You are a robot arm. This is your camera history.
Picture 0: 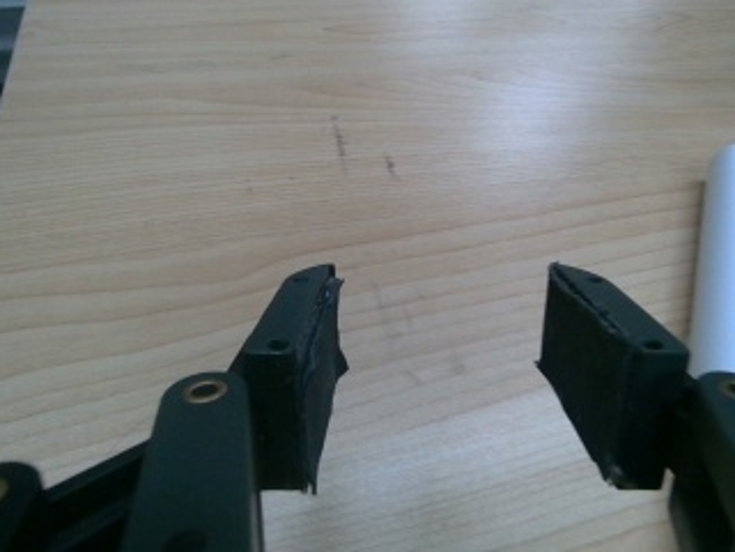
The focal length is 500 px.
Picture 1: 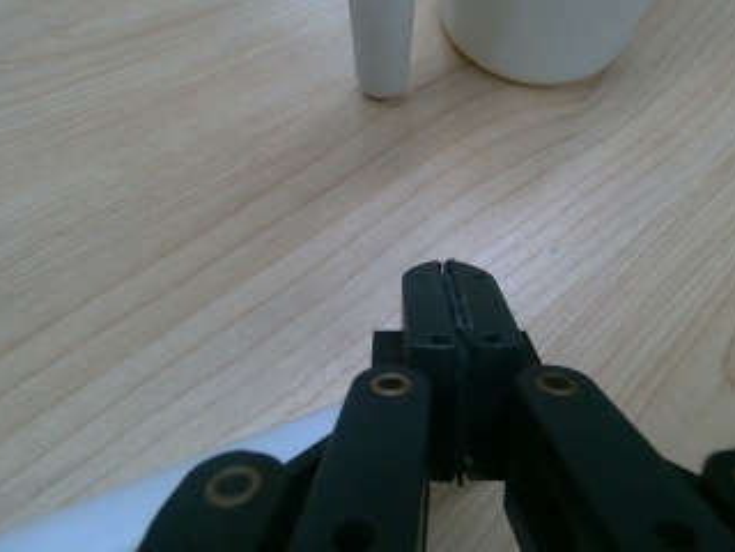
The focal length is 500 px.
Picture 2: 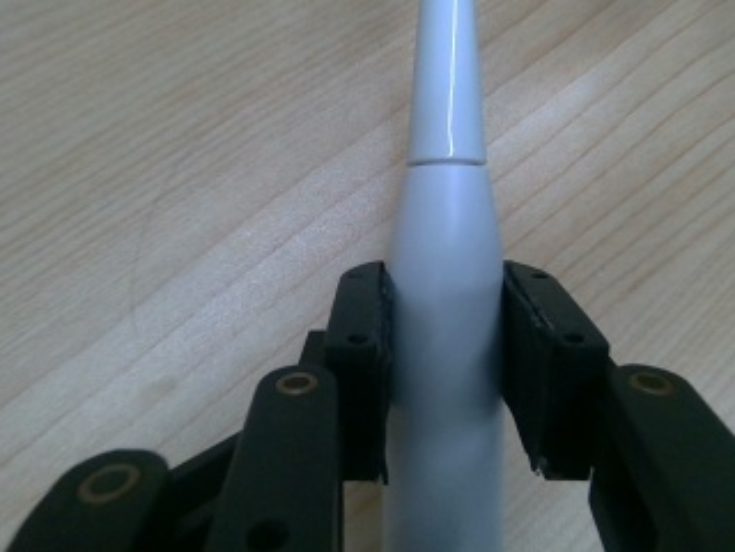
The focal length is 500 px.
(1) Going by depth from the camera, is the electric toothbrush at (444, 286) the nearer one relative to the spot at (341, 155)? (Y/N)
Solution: Y
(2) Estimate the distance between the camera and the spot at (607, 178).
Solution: About 13.2 cm
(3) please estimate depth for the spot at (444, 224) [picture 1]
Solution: About 15.3 cm
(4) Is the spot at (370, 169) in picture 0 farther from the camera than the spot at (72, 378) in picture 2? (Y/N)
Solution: Y
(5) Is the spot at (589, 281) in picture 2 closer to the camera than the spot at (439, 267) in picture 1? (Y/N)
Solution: N
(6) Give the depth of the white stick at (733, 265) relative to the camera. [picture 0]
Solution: About 17.9 cm
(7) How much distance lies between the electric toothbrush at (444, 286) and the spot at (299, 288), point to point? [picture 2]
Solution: About 4.9 cm
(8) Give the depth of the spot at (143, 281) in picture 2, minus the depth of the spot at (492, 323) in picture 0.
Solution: -5.7 cm
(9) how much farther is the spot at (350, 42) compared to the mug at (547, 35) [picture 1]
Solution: About 2.9 cm
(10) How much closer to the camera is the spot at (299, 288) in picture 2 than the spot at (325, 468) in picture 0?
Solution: 2.4 cm
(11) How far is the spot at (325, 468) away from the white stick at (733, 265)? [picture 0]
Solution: About 16.4 cm
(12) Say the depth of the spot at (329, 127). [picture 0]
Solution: About 24.1 cm
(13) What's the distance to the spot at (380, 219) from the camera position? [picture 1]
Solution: About 15.4 cm
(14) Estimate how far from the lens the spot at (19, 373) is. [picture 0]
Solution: About 16.3 cm
